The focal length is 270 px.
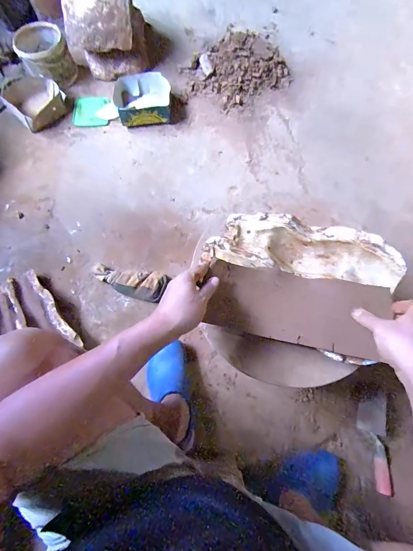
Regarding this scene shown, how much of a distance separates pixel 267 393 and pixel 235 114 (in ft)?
3.20

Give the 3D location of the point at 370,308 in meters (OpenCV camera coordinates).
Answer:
(0.280, 0.057, 0.466)

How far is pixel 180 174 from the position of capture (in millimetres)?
924

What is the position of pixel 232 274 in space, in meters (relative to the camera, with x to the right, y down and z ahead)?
(0.048, -0.001, 0.498)

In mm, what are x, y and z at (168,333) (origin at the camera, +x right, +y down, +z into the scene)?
(-52, 79, 371)

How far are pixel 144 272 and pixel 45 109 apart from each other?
759 mm

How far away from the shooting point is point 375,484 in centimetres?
65.3

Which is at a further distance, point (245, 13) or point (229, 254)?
point (245, 13)

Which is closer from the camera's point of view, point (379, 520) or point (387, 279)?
point (387, 279)

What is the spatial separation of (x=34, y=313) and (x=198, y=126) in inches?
33.31

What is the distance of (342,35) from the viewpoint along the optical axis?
117.6 centimetres

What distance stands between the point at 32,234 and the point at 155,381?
0.61 metres

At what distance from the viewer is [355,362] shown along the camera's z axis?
1.498 ft

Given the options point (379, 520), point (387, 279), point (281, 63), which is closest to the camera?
point (387, 279)

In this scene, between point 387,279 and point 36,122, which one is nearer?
point 387,279

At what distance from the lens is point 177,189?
907 mm

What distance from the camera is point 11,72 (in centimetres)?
100.8

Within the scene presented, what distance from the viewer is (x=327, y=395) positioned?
734 millimetres

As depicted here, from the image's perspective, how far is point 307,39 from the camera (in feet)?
3.81

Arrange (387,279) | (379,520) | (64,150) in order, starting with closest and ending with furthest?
(387,279), (379,520), (64,150)

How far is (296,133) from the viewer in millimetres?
1013

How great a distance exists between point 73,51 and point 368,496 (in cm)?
164.6

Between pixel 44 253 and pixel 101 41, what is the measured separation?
0.77 metres
